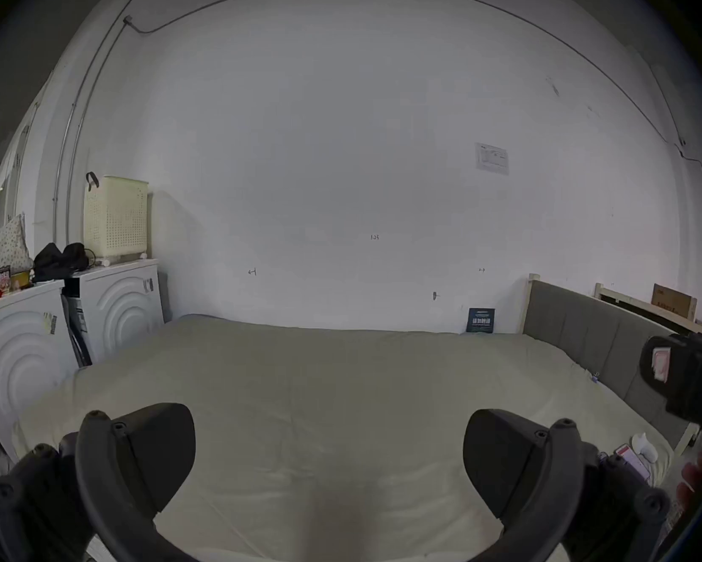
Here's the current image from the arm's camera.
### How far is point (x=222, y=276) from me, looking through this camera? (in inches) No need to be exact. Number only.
49

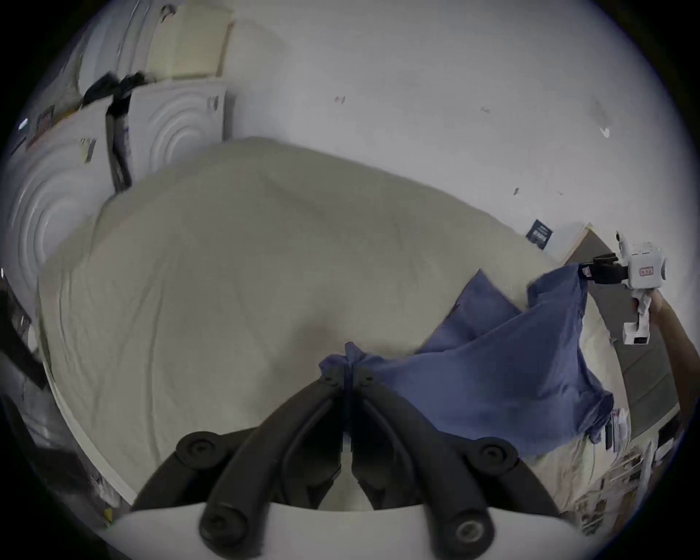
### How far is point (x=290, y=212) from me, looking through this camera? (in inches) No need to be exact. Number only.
15

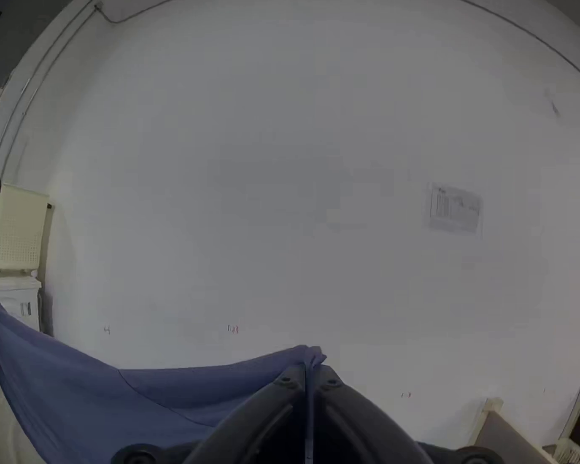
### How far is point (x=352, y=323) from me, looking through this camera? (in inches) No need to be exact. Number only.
26

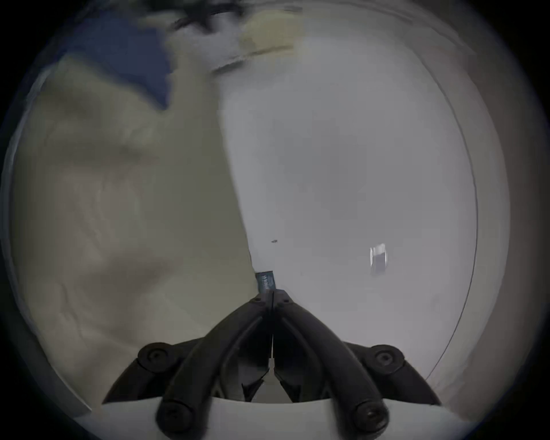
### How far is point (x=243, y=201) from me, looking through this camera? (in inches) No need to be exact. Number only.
47

